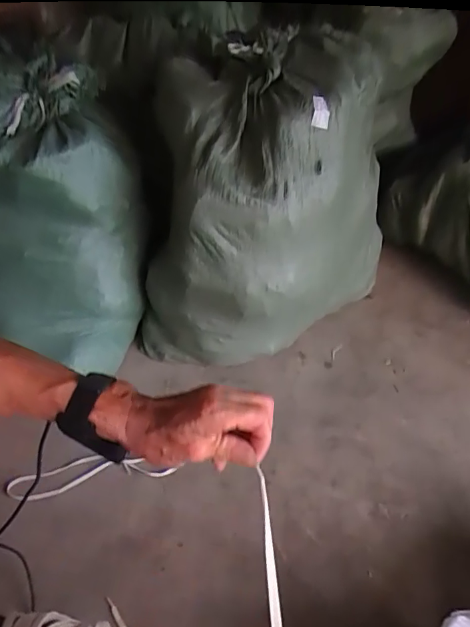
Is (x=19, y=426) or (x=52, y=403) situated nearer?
(x=52, y=403)

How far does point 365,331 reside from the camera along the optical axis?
135.8 cm

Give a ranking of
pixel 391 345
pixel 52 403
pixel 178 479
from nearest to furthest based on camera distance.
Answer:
pixel 52 403, pixel 178 479, pixel 391 345

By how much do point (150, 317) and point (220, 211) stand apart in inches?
16.81

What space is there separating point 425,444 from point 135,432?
2.885 ft

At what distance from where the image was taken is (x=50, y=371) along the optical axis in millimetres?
403

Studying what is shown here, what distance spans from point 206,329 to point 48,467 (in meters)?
0.460

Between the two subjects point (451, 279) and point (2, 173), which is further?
point (451, 279)

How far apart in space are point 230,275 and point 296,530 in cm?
54.0

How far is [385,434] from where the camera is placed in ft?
3.573

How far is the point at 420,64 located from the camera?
1400 millimetres

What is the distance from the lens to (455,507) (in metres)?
0.981

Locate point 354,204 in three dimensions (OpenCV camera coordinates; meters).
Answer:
(0.265, -0.243, 1.016)

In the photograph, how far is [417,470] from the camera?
103.9cm

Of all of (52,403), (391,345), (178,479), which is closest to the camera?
(52,403)

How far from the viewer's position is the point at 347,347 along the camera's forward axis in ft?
4.364

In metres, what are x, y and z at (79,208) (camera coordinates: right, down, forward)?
(-0.340, -0.229, 1.000)

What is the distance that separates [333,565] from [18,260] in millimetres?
941

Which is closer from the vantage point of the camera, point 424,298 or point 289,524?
point 289,524

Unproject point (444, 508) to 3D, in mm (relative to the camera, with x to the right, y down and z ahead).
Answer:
(449, 419, 982)

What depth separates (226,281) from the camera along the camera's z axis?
38.75 inches

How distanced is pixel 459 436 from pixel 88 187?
1.044m

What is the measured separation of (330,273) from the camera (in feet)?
3.704
